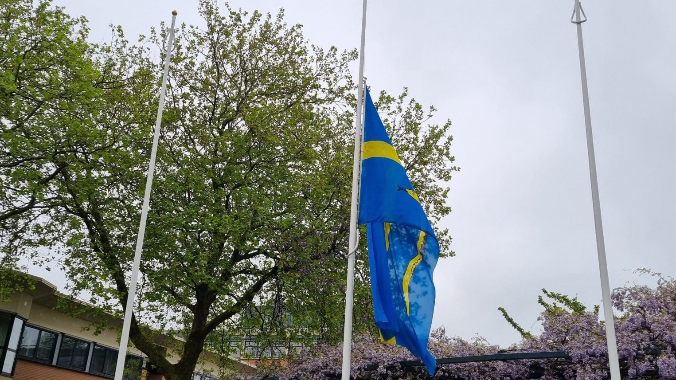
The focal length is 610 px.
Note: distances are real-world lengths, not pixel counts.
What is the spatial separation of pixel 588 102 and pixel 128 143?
48.0 ft

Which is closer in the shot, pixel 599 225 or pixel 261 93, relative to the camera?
pixel 599 225

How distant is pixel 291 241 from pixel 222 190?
3027 mm

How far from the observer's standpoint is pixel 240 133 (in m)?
22.2

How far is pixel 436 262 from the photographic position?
474 inches

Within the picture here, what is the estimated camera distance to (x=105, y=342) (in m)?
33.8

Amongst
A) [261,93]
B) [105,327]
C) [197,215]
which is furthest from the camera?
[105,327]

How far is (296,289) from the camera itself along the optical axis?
799 inches

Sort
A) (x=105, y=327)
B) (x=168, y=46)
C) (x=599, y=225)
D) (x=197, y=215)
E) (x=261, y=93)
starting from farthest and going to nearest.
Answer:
(x=105, y=327) → (x=261, y=93) → (x=197, y=215) → (x=168, y=46) → (x=599, y=225)

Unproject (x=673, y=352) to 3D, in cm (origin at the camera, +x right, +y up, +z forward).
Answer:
(683, -332, 1241)

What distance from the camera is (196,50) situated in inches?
945

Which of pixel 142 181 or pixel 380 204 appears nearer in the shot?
pixel 380 204

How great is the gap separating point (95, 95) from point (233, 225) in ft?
19.6

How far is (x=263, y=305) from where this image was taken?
22.7 m

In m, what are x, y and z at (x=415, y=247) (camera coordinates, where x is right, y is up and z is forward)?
(1.51, -1.12, 11.96)

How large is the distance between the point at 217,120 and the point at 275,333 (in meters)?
8.25

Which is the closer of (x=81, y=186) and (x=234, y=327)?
(x=81, y=186)

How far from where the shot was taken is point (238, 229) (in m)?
19.2

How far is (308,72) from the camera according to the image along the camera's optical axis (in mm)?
24672

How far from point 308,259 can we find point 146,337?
740 centimetres

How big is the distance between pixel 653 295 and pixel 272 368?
12396 mm

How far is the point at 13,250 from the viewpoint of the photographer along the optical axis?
67.8 ft

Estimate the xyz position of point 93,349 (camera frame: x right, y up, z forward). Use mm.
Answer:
(-13193, -8580, 32844)
